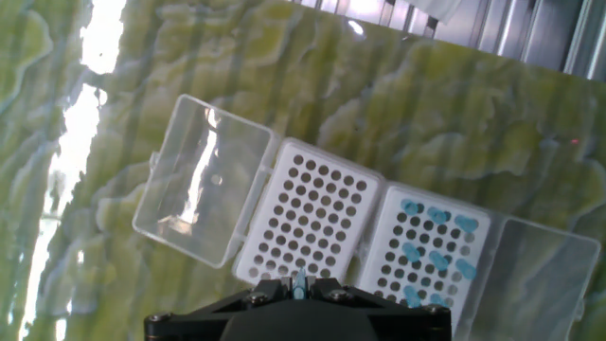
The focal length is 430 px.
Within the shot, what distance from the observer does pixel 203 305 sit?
39.7 centimetres

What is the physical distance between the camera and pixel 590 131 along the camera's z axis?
37.3 centimetres

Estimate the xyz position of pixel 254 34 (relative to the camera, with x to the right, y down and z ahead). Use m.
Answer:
(-0.046, -0.117, 0.378)

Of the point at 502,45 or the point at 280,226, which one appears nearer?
the point at 280,226

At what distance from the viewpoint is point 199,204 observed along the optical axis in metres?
0.390

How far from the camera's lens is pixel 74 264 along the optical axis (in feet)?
1.311

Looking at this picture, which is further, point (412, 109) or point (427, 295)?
point (412, 109)

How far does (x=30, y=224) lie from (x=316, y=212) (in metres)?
0.272

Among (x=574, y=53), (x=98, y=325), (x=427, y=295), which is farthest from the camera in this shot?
(x=98, y=325)

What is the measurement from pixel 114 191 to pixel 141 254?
0.206 ft

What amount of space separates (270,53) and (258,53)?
11mm

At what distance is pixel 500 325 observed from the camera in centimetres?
38.7

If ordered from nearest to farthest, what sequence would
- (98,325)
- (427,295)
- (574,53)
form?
(427,295) → (574,53) → (98,325)

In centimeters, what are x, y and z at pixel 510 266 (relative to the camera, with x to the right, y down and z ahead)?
(18.2, 8.9, 38.3)

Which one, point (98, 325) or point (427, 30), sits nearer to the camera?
point (427, 30)

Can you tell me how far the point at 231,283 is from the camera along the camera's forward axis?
15.54 inches

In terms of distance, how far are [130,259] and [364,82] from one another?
26.7 cm

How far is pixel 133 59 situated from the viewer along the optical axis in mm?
384

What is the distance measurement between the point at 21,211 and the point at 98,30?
18.1 cm

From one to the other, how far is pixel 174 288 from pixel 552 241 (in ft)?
1.127

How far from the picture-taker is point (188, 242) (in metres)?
0.393

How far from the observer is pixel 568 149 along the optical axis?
0.375 m

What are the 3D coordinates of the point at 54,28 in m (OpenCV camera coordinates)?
(-0.226, -0.124, 0.385)
